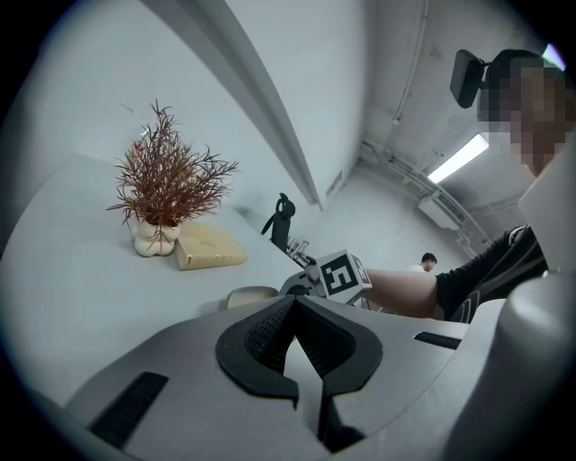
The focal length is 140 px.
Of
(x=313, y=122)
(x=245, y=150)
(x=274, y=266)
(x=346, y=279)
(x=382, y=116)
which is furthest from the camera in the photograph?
(x=382, y=116)

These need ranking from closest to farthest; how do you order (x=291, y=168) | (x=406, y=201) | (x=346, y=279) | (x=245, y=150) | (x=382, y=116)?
(x=346, y=279) < (x=245, y=150) < (x=291, y=168) < (x=382, y=116) < (x=406, y=201)

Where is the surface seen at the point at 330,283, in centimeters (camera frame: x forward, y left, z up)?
(20.5, -6.3, -8.6)

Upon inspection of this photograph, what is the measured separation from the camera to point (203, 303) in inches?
8.73

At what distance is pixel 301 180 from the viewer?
1723 mm

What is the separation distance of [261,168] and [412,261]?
364.0 cm

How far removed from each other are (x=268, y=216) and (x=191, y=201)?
1.439 meters

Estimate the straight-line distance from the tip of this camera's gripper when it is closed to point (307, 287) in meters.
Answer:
0.154

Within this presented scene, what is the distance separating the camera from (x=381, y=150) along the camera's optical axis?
2.191m

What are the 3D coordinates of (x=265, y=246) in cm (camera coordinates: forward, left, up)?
(77.3, 15.0, -9.8)

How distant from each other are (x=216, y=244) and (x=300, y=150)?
108.9 centimetres

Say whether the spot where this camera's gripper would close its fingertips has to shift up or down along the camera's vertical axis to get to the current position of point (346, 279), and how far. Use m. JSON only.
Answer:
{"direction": "down", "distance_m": 0.022}

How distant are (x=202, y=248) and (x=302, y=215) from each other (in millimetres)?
2326

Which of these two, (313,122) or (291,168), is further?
(291,168)

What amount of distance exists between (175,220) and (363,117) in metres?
2.598

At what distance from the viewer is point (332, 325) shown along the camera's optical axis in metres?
0.066

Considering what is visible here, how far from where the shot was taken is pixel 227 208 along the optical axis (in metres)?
0.942

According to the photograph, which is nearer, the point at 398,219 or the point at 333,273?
the point at 333,273

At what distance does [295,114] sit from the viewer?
75.6 cm

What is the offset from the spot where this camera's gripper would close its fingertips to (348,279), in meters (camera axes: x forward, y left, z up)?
(0.077, -0.077, -0.021)

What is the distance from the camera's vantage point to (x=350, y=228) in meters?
3.040

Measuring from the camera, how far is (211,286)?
0.273m

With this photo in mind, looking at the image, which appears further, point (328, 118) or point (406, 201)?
point (406, 201)

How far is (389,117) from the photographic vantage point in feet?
4.916

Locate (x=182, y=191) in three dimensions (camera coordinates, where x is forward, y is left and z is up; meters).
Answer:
(0.204, 0.196, 0.069)

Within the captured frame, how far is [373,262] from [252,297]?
3.287 meters

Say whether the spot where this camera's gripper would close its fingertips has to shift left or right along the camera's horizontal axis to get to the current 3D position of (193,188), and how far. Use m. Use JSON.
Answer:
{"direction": "left", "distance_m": 0.191}
